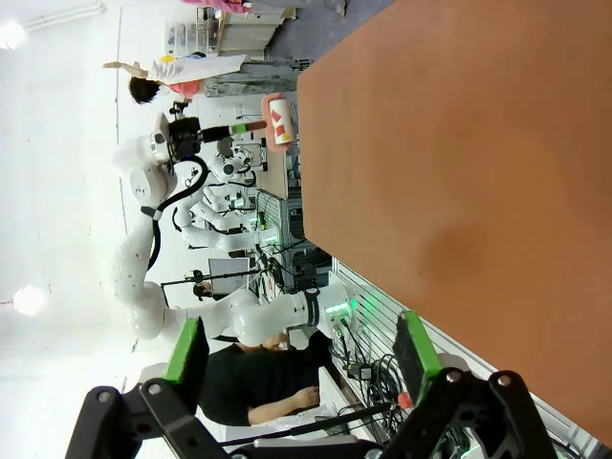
Q: Give the depth of pixel column 142, row 13 relative to the camera. Reply in plain English.
A: The camera is separated from pixel column 142, row 13 by 2.84 metres.
Q: I'd like to know which is nearer the camera: the roller @ column 279, row 120 or pixel column 80, row 305. Reply in plain English.
A: From the camera's viewpoint, the closer of the roller @ column 279, row 120 and pixel column 80, row 305 is the roller @ column 279, row 120.
Q: Which object has the greater depth, pixel column 97, row 336 or the table @ column 458, row 142? Reply in plain English.
A: Comparing how far pixel column 97, row 336 and the table @ column 458, row 142 are from the camera, the farther is pixel column 97, row 336.
Q: Range to pixel column 34, row 360? Reply in plain English.
A: Pixel column 34, row 360 lies at roughly 2.72 metres from the camera.
Q: Could you check if pixel column 362, row 110 is closer to the camera than 0.57 metres? Return a boolean.
A: false
